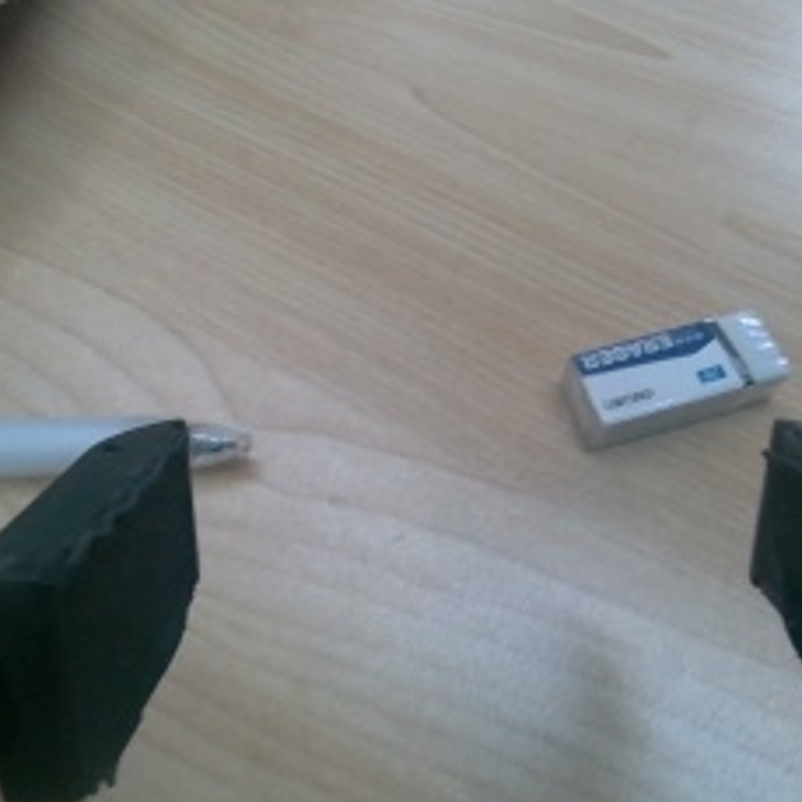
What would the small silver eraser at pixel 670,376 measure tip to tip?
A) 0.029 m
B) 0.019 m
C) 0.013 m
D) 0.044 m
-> D
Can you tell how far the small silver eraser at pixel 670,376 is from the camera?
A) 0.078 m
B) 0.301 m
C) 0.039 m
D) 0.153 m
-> D
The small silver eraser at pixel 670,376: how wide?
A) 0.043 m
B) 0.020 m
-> B
